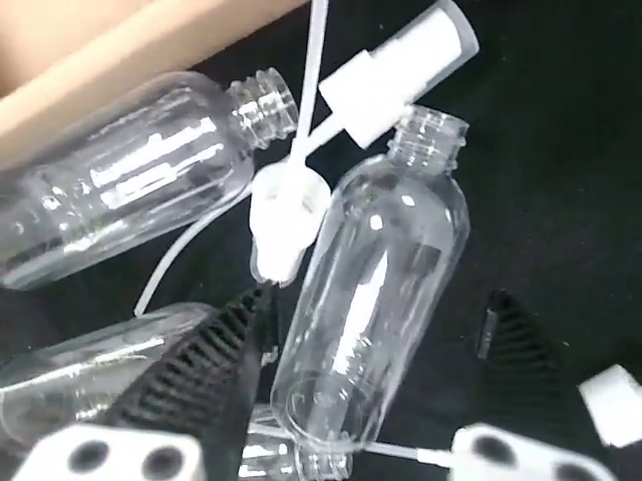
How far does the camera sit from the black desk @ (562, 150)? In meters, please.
Close to 0.142m.
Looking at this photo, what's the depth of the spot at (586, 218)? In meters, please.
0.148m from the camera.
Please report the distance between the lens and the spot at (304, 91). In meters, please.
Its depth is about 0.138m.
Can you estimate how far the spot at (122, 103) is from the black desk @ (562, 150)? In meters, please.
I get 0.135m.
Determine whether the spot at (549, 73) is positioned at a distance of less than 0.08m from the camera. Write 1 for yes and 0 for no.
0
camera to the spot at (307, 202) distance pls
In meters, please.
Depth: 0.144m.
